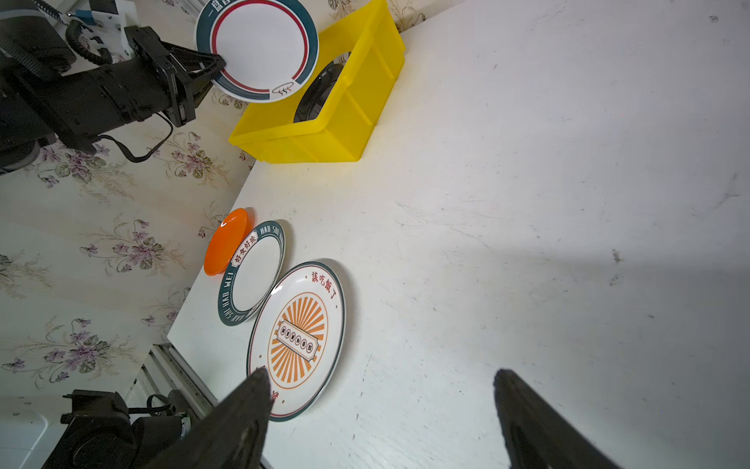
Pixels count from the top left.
Input: need to line the fingers up with the yellow plastic bin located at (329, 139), which way, left or right?
Output: Left
Input: how far ahead of the gripper tips is the yellow plastic bin along its axis
(Unit: metres)
Output: Roughly 0.353 m
Input: on the wrist cam picture how far up or down is the yellow plastic bin from where the fingers aim
(Unit: metres)
Output: Up: 0.026 m
